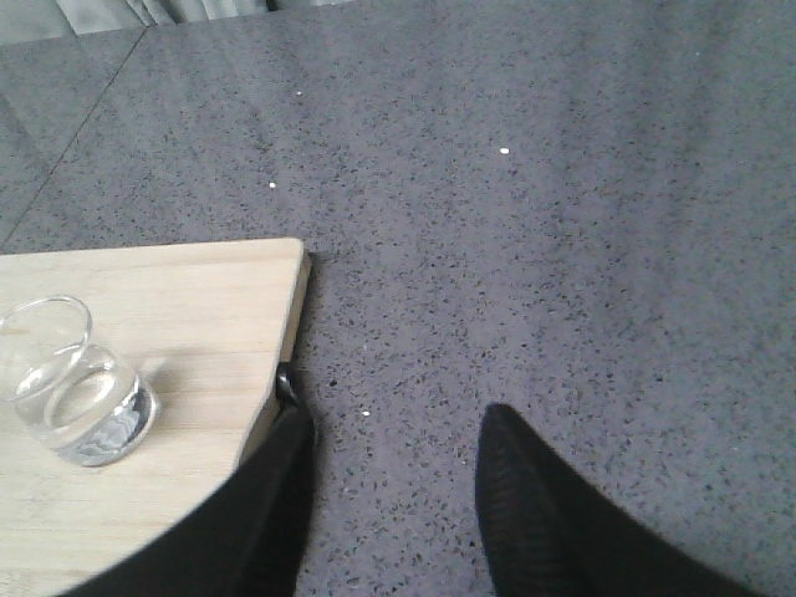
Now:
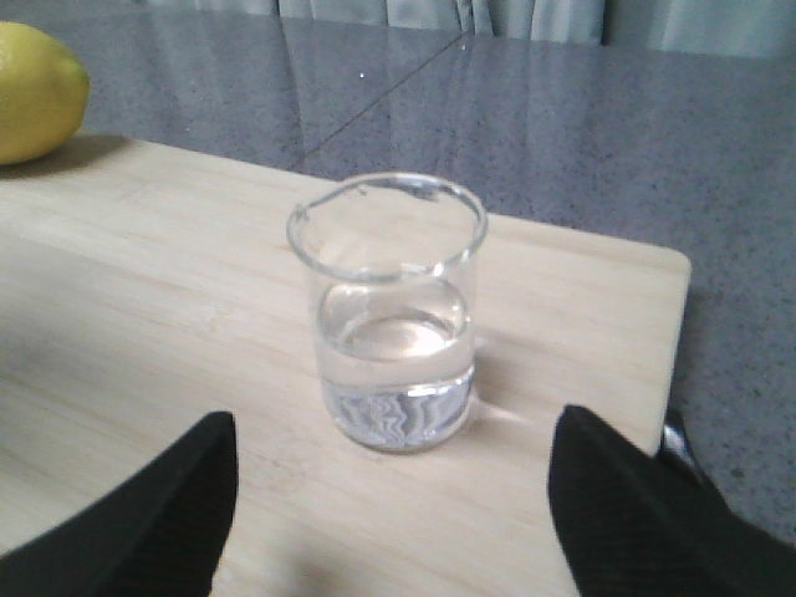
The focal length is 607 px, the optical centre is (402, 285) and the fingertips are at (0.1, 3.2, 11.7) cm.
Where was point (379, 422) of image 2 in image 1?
[91, 450]
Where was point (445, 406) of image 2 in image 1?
[128, 421]
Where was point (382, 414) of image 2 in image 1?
[90, 446]
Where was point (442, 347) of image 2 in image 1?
[111, 386]
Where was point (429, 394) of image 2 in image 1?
[114, 424]
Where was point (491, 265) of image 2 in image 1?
[166, 294]
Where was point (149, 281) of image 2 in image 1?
out of view
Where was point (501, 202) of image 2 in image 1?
[189, 217]
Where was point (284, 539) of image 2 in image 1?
[47, 543]
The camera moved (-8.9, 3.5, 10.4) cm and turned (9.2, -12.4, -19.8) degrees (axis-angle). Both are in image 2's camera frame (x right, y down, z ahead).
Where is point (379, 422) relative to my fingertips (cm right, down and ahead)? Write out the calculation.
Match in image 1: (91, 450)
Lens distortion: small
Without the rotation = (91, 450) rotated by (-9.2, 12.4, 19.8) degrees = (181, 448)
Disparity in x = 181 - 379 = -198 px
Pixels from centre = 181 - 402 = -221 px
Depth = (focal length × move right - pixels from centre × move ahead) / disparity = (607 × (-8.9) - (-221) × 10.4) / (-198) = (-5402.3 - (-2298.4)) / (-198) = -3103.9 / (-198) = 15.7 cm
Right of the camera = (x - centre x) × depth / focal length = (379 - 402) × 15.7 / 607 = -0.6 cm
Down from the camera = (y - centre y) × depth / focal length = (422 - 285) × 15.7 / 607 = 3.5 cm
Offset = (right, down, depth) - fingertips = (-0.6, 3.5, 15.7) - (0.1, 3.2, 11.7) = (-0.7, 0.3, 4.0) cm
Between the fingers? no
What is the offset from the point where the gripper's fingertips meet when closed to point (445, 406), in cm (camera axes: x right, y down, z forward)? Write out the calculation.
Match in image 1: (128, 421)
Lens distortion: small
Without the rotation = (128, 421) rotated by (-9.2, 12.4, 19.8) degrees = (221, 434)
Disparity in x = 221 - 445 = -224 px
Pixels from centre = 221 - 402 = -181 px
Depth = (focal length × move right - pixels from centre × move ahead) / disparity = (607 × (-8.9) - (-181) × 10.4) / (-224) = (-5402.3 - (-1882.4)) / (-224) = -3519.9 / (-224) = 15.7 cm
Right of the camera = (x - centre x) × depth / focal length = (445 - 402) × 15.7 / 607 = 1.1 cm
Down from the camera = (y - centre y) × depth / focal length = (406 - 285) × 15.7 / 607 = 3.1 cm
Offset = (right, down, depth) - fingertips = (1.1, 3.1, 15.7) - (0.1, 3.2, 11.7) = (1.0, -0.1, 4.0) cm
Between the fingers? no
